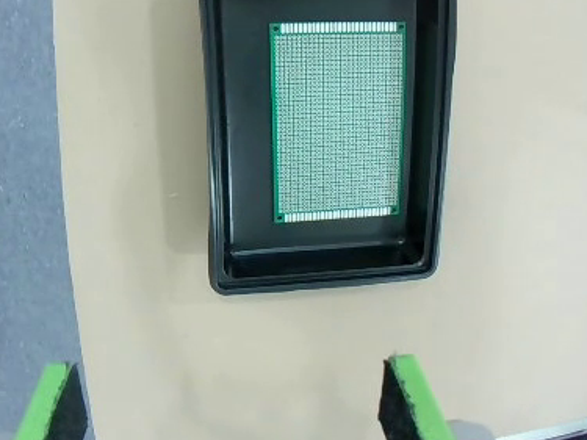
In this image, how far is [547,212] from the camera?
1.245 feet

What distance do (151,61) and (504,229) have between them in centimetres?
26.0

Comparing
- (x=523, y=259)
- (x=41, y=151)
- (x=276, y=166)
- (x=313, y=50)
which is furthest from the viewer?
(x=41, y=151)

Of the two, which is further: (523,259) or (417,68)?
(523,259)

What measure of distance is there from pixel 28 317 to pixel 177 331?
110.2 cm

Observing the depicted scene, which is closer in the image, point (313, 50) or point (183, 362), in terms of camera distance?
point (313, 50)

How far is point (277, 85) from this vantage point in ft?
1.025

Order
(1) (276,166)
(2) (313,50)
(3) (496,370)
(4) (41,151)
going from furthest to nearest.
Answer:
(4) (41,151), (3) (496,370), (1) (276,166), (2) (313,50)

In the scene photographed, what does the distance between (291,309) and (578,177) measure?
22.6cm

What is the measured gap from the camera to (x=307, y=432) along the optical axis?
0.420 meters

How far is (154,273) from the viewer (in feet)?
1.141

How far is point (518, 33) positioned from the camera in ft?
1.071

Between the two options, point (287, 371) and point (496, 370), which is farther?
point (496, 370)

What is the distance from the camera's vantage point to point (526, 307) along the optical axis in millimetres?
410

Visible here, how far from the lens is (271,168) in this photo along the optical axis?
331 mm

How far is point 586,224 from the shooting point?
39.0 centimetres

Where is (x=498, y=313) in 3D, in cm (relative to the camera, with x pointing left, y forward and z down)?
(-15.7, 40.6, 7.1)

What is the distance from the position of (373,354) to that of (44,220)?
40.08 inches

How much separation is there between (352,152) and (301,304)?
0.355 ft

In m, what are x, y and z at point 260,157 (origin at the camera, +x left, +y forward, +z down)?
(0.019, 0.327, -0.036)

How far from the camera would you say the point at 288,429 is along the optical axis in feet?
1.363

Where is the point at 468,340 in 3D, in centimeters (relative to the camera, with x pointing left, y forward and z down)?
(-13.5, 41.1, 9.2)

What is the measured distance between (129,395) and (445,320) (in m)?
0.235
